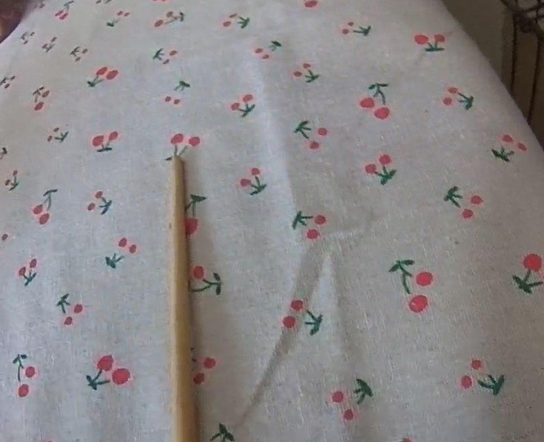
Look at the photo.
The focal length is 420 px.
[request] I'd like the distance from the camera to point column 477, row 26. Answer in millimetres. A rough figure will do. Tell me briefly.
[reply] Maybe 585mm.
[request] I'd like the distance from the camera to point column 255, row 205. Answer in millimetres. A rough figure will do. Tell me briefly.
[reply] Maybe 186mm.
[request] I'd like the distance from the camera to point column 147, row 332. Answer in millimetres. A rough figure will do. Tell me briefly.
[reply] Maybe 173mm.
